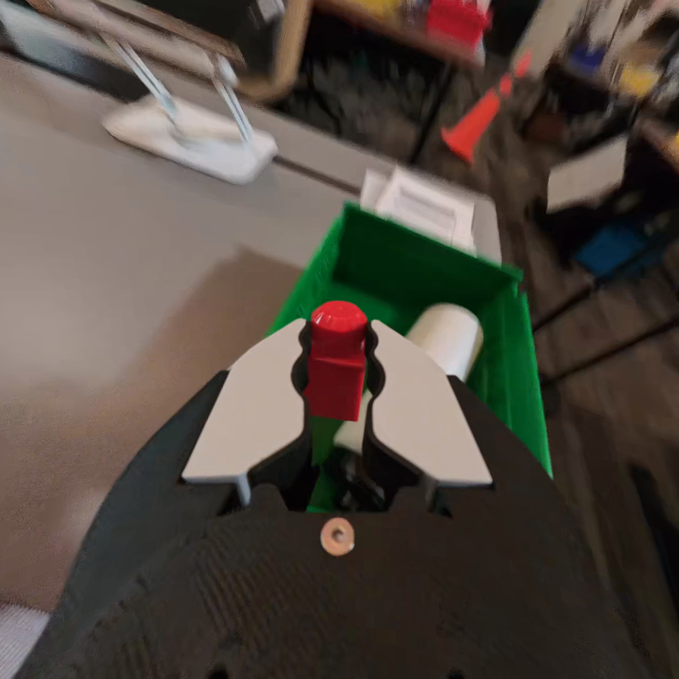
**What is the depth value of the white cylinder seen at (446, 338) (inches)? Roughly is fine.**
11 in.

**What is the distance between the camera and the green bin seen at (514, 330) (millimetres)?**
279 mm.

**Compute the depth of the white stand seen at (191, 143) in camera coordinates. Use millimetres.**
458 mm.

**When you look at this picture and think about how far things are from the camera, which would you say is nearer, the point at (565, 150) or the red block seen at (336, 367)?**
The red block seen at (336, 367).

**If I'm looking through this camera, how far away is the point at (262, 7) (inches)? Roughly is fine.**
12 in.

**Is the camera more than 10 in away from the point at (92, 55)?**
Yes.

